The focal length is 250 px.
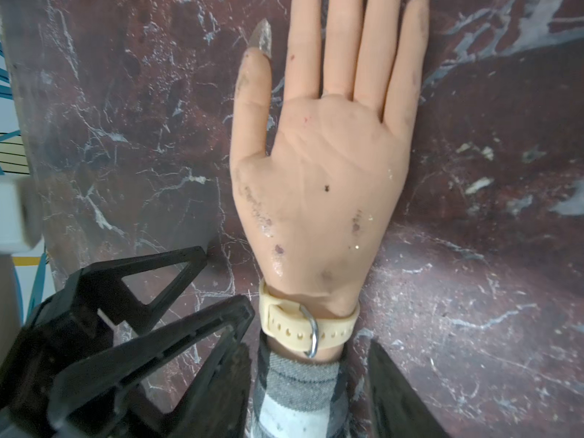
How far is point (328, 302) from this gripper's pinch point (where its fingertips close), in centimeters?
2.7

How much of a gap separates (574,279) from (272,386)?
0.484 ft

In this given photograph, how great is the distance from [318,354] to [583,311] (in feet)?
0.388

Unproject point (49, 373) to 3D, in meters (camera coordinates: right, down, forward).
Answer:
(-0.114, 0.068, 0.125)

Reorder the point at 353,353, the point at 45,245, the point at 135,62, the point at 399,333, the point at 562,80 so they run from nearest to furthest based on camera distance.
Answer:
1. the point at 562,80
2. the point at 399,333
3. the point at 353,353
4. the point at 135,62
5. the point at 45,245

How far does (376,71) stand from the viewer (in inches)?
4.23

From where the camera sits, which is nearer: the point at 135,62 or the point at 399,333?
the point at 399,333

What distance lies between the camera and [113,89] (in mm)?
255

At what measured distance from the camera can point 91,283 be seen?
0.184 metres

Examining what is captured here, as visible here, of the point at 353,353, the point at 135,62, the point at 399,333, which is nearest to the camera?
the point at 399,333

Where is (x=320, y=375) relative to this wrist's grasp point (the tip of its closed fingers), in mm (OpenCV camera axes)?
(8, 26, 33)

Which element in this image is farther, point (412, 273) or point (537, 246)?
point (412, 273)

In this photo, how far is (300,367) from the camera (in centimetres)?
12.6

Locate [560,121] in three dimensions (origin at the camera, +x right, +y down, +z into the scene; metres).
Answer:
(0.108, -0.037, 0.092)

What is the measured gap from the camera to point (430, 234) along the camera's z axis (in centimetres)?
12.5

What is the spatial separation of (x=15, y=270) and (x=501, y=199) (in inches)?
28.02

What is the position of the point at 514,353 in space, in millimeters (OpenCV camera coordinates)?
(110, 61, 115)

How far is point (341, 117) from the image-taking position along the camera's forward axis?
109 mm

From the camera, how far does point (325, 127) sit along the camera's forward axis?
111 millimetres

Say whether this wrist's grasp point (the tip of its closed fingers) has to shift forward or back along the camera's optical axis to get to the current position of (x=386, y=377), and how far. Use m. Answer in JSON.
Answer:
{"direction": "back", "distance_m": 0.022}

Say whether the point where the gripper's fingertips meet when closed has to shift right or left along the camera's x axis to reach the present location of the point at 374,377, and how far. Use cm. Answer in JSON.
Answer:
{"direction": "right", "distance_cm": 2.0}

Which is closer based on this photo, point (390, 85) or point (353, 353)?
point (390, 85)

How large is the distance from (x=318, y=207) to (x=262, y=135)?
0.140 ft

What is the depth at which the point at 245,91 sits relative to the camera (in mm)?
115

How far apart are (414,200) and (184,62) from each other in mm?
194

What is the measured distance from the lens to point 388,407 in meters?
0.068

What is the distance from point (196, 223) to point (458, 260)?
0.660 feet
